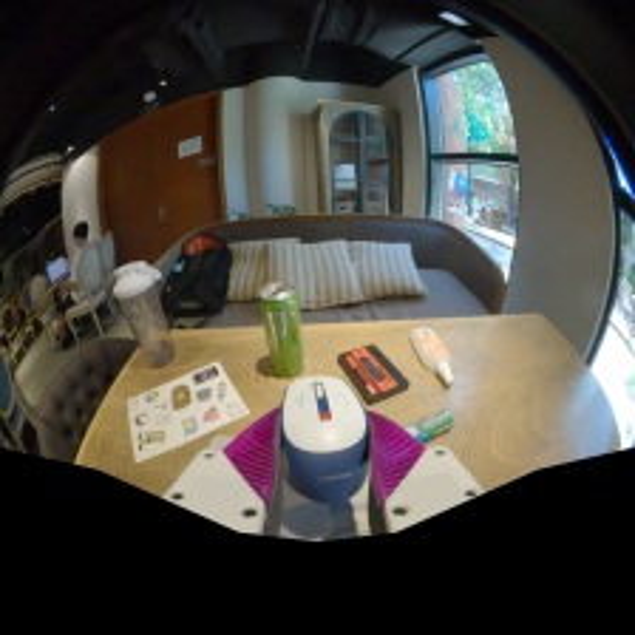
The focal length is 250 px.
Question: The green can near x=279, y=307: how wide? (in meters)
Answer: Approximately 0.05 m.

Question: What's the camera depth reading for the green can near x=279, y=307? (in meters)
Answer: Approximately 0.35 m.

